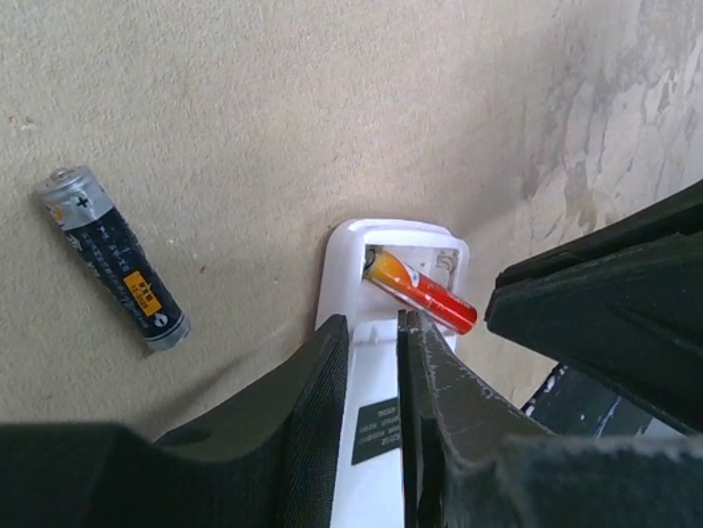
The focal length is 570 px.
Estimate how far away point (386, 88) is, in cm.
17.5
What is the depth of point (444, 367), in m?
0.103
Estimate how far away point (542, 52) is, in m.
0.241
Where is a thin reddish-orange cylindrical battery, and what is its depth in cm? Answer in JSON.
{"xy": [387, 271], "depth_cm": 16.2}
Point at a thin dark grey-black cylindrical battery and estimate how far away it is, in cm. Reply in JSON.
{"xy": [75, 198], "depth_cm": 10.5}
